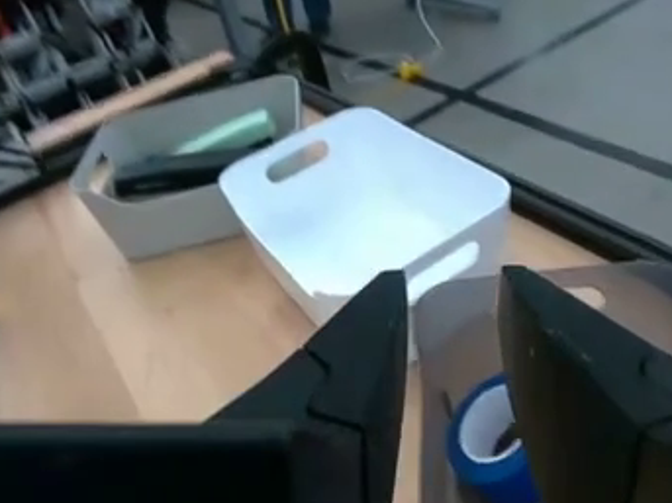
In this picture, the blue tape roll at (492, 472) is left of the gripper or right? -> Pretty sure it's right.
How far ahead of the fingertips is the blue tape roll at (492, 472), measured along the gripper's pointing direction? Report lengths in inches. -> 5.0 inches more.
